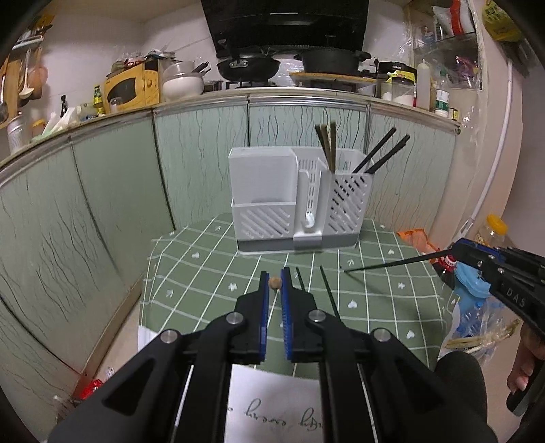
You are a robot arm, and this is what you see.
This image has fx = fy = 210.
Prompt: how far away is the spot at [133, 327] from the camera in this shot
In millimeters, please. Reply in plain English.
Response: 656 mm, roughly.

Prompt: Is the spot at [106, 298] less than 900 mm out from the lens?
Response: Yes

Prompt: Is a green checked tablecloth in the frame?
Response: Yes

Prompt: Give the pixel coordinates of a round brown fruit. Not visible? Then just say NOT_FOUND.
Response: NOT_FOUND

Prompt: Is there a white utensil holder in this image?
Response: Yes

